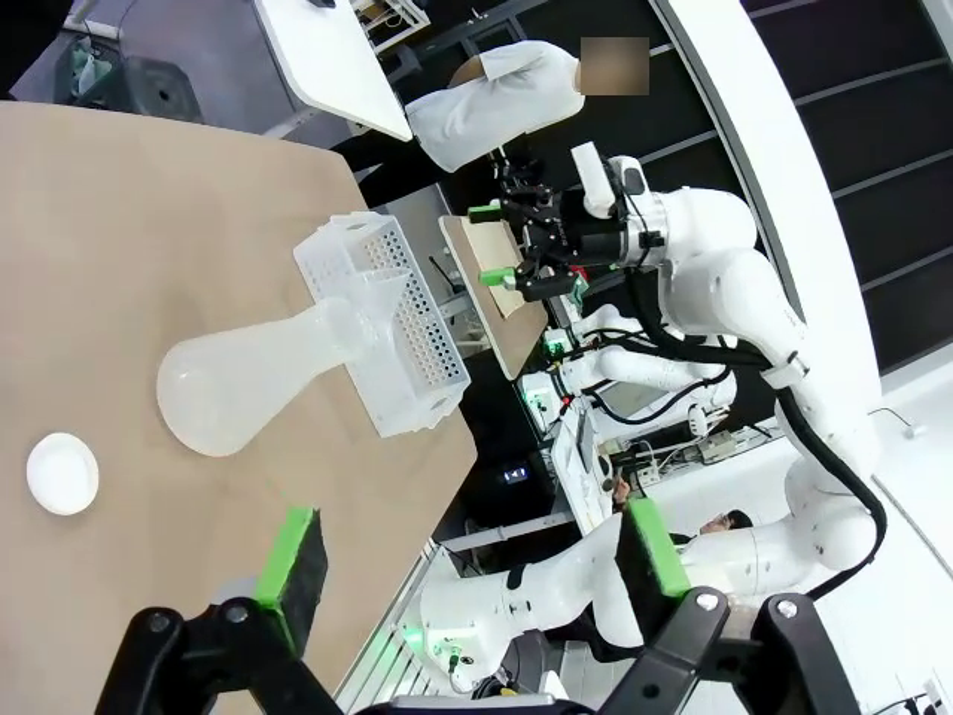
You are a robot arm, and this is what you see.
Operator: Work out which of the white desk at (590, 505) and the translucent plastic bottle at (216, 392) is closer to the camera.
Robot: the translucent plastic bottle
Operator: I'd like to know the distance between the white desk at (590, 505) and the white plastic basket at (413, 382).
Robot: 1.461 m
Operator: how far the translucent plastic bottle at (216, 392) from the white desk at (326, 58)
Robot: 0.879 m
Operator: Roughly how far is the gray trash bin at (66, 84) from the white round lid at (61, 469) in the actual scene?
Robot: 1.581 m
